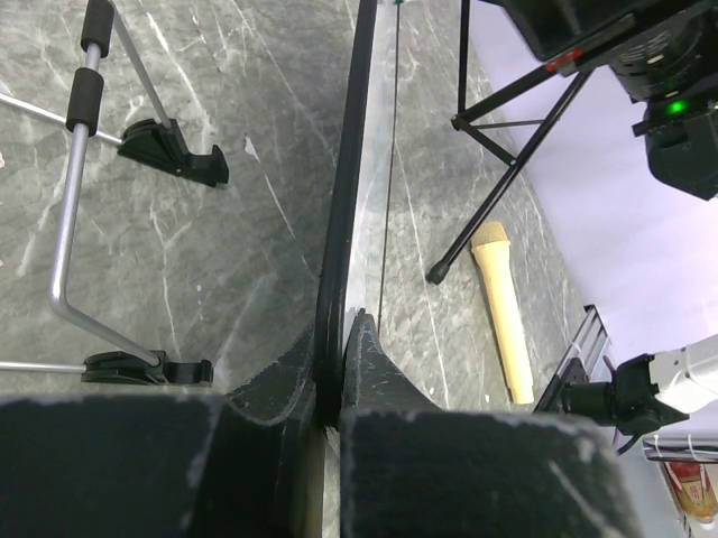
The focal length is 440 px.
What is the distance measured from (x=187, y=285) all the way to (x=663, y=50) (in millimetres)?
345

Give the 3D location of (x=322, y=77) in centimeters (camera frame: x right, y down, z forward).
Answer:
(-3.8, -20.9, 47.1)

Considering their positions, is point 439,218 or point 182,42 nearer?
point 182,42

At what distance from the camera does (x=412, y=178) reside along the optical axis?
1.771 ft

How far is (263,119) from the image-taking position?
39.5 cm

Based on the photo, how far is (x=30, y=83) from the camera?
26.9 cm

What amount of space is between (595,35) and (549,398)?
0.521 meters

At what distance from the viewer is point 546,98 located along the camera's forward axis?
31.55 inches

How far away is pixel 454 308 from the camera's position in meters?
0.526

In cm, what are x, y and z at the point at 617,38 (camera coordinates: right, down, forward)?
(14.9, -13.4, 24.9)

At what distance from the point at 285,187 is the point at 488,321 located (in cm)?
32.8

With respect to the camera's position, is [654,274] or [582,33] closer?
[582,33]

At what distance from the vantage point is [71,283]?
25.5cm

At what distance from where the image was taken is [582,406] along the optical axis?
62.0 cm

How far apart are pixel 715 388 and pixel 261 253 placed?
20.62 inches

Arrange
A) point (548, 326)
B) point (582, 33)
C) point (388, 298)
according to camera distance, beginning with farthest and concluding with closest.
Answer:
point (548, 326) > point (388, 298) > point (582, 33)

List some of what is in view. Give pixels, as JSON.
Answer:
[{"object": "wire leg", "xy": [65, 202]}]

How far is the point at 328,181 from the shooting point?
433mm
